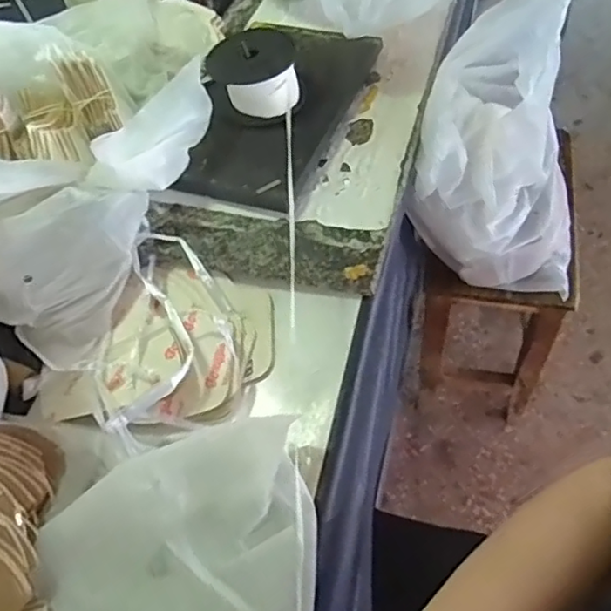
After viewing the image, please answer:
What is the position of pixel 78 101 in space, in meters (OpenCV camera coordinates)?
(-0.224, -0.207, 0.614)

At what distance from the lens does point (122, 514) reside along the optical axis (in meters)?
0.460

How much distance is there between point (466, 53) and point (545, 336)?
461mm

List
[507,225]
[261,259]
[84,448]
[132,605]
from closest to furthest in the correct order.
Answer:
[132,605], [84,448], [261,259], [507,225]

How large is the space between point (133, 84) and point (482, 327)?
0.925m

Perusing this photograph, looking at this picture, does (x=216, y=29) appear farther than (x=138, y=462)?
Yes

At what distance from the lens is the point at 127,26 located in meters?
0.678

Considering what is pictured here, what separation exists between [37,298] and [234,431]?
0.692 feet

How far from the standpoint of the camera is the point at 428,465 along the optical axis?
1176 mm

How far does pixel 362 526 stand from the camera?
0.568 meters

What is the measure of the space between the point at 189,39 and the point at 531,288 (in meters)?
0.537

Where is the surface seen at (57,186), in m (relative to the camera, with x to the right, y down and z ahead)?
(-0.222, -0.112, 0.572)

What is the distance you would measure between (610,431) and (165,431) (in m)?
0.994

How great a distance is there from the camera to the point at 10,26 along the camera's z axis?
63.0 centimetres

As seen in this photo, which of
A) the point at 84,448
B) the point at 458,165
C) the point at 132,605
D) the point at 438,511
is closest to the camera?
the point at 132,605

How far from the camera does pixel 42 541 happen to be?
1.528 feet

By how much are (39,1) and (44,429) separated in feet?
2.335

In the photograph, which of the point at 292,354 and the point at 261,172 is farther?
the point at 261,172

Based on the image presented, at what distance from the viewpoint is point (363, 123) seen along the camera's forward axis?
25.19 inches

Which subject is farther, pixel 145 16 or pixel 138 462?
pixel 145 16

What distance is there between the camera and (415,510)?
1.150 meters

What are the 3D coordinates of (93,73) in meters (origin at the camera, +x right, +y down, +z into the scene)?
(-0.215, -0.241, 0.624)

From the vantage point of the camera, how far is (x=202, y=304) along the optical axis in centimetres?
57.4
